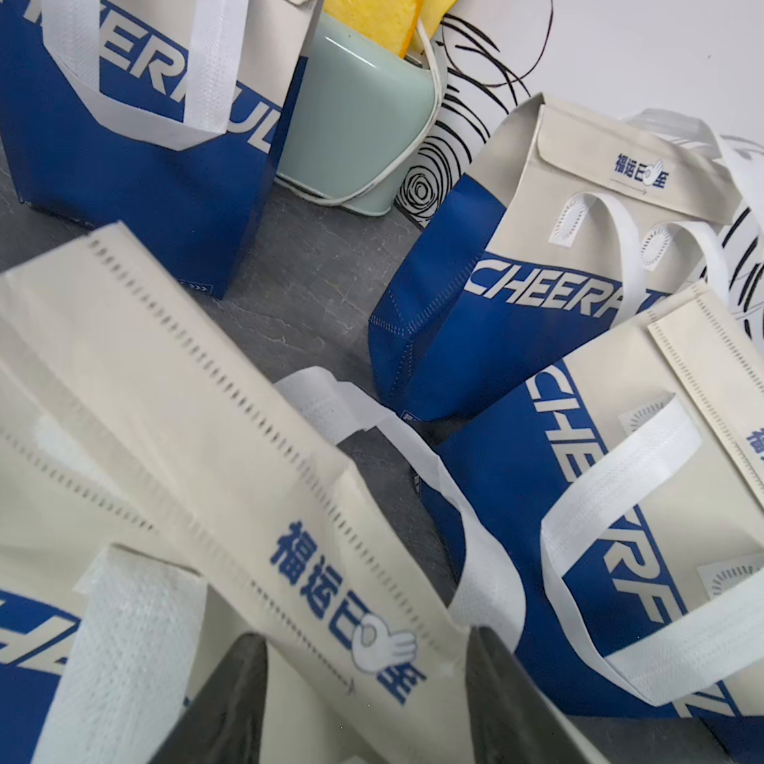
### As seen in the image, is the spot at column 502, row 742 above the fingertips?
No.

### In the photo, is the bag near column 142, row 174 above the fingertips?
Yes.

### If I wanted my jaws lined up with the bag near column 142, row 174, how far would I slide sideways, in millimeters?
It comes to 167 mm left.

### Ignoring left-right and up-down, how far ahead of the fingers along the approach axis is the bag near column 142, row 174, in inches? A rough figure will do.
Around 12 in to go.

